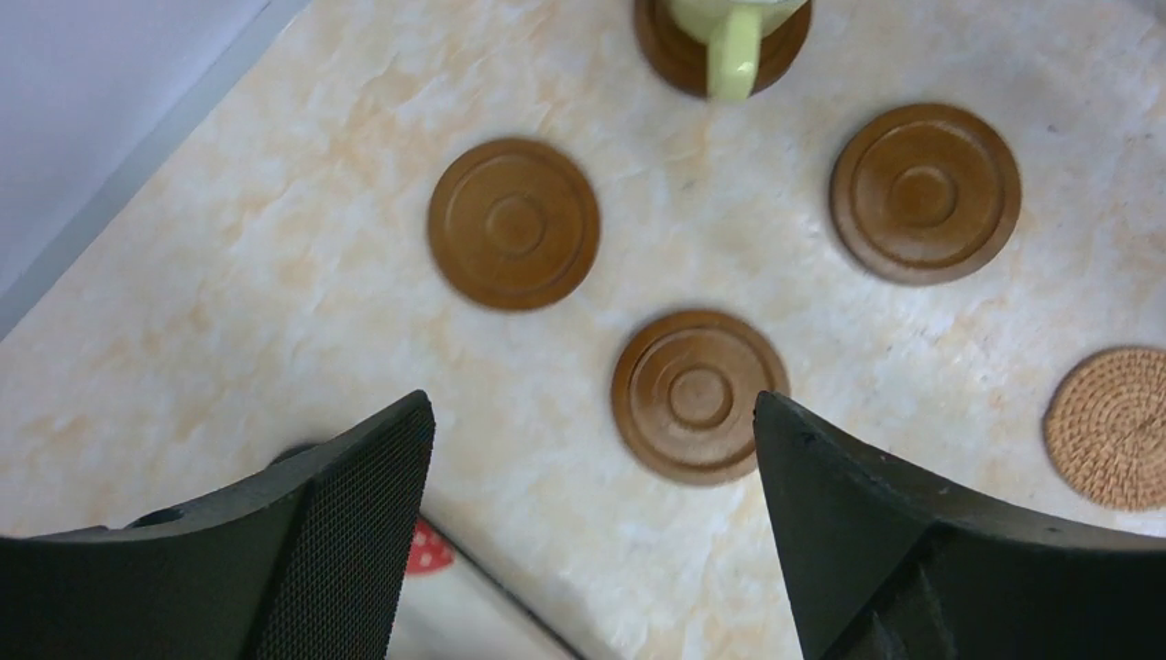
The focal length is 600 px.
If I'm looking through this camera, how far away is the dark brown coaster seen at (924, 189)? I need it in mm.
359 mm
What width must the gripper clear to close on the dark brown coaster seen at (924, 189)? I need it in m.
0.11 m
